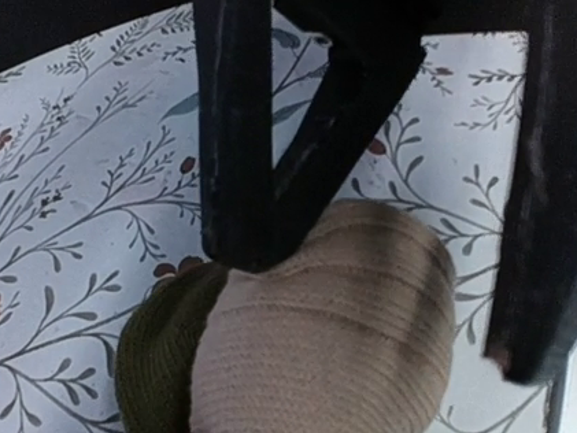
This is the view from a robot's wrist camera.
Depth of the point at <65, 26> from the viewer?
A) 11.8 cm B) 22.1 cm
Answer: B) 22.1 cm
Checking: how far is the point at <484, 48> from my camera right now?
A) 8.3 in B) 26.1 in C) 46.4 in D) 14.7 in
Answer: A) 8.3 in
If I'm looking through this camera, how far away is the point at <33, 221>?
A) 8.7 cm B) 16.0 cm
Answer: B) 16.0 cm
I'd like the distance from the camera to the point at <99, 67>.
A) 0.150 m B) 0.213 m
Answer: B) 0.213 m
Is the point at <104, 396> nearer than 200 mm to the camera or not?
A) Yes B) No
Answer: A) Yes
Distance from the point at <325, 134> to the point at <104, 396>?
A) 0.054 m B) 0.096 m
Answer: B) 0.096 m
